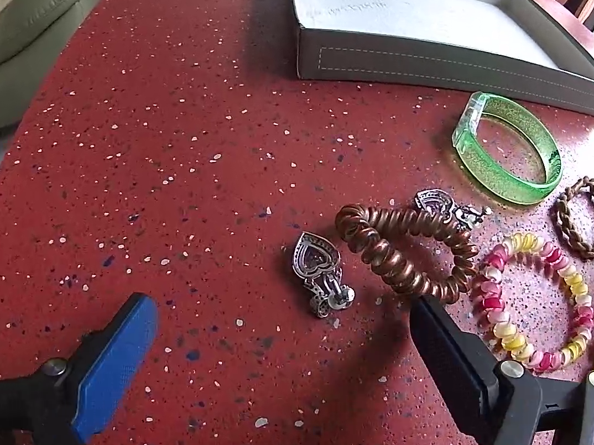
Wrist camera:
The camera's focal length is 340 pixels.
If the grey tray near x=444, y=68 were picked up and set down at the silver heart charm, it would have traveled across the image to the left.
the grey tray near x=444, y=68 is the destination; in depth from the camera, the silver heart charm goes farther
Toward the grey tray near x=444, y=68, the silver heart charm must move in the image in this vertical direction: up.
